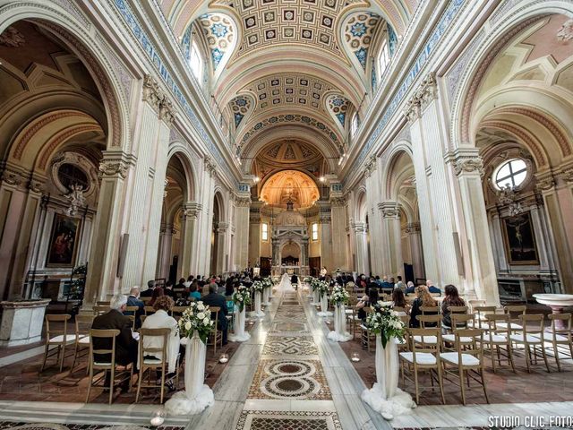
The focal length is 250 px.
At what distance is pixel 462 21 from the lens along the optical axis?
242 inches

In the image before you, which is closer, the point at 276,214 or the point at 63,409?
the point at 63,409

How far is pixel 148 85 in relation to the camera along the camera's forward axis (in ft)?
24.5

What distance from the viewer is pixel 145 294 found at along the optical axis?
267 inches

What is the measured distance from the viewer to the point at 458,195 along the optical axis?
6.60 meters

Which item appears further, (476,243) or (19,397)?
(476,243)

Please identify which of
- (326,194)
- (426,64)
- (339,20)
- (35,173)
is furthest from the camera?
(326,194)

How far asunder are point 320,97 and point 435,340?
17198mm

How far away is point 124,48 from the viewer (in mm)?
6430

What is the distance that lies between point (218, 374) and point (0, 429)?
235 cm

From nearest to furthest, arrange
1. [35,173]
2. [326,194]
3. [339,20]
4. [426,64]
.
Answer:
[426,64], [35,173], [339,20], [326,194]

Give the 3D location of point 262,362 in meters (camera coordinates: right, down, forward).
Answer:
(-0.42, 2.60, 4.50)

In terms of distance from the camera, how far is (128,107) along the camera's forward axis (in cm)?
684

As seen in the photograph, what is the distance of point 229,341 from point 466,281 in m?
5.81

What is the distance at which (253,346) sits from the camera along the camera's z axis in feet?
17.8

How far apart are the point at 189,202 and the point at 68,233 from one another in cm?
570

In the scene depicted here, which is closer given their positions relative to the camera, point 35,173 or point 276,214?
point 35,173

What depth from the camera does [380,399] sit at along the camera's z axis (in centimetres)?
305

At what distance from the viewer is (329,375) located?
155 inches

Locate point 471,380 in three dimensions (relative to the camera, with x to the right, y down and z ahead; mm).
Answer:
(2801, 2503, 3859)

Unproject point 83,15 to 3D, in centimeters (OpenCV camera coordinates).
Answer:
(-430, -423, 541)

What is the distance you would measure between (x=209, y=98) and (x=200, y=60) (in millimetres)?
1745

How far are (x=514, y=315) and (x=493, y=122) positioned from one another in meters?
7.12
